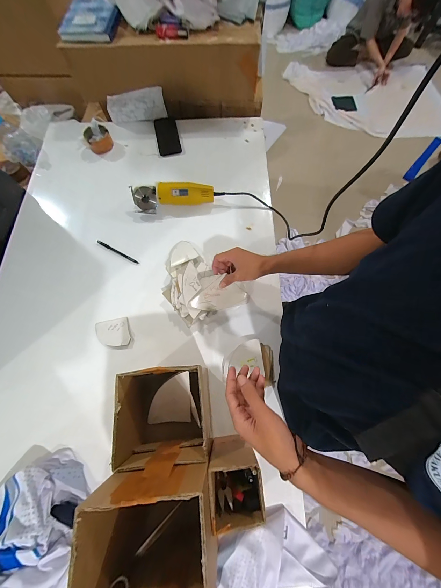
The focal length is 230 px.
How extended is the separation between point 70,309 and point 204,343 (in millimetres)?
386

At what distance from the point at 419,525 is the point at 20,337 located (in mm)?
822

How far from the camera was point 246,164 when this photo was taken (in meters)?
0.799

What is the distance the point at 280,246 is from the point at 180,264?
105.6cm

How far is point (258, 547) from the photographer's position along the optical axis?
1.363 ft

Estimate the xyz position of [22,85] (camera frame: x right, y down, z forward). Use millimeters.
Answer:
(-943, -990, 1082)

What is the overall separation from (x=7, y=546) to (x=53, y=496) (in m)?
0.076

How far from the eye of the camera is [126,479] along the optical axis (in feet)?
1.089

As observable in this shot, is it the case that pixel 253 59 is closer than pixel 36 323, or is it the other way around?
pixel 36 323

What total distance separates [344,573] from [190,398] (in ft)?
4.156

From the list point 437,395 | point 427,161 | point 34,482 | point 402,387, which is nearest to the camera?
point 437,395

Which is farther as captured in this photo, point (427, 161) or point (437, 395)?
point (427, 161)

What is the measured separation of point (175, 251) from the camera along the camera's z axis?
0.638m

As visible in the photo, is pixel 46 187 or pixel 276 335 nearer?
pixel 276 335

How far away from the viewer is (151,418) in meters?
0.495

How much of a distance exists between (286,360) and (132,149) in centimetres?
83.8

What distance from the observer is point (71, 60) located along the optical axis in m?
0.746

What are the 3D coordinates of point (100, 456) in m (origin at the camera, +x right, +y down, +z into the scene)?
(-0.256, 0.347, 0.486)

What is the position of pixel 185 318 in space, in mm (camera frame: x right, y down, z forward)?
(-89, 62, 573)

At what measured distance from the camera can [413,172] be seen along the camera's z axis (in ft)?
5.233

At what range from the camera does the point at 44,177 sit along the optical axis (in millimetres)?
783

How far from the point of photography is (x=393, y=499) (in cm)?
28.6

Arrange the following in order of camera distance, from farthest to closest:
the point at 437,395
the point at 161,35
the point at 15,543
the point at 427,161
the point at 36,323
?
1. the point at 427,161
2. the point at 161,35
3. the point at 36,323
4. the point at 15,543
5. the point at 437,395
